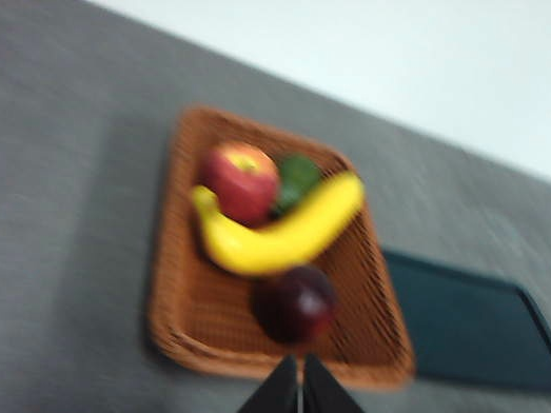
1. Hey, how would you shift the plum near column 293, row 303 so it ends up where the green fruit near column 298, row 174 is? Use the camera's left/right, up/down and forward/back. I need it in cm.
Right by 0.3 cm, up by 11.4 cm and forward by 10.6 cm.
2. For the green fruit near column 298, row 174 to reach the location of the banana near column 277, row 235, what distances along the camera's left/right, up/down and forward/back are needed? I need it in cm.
Left by 1.8 cm, down by 6.1 cm and back by 5.5 cm.
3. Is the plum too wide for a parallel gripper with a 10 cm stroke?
No.
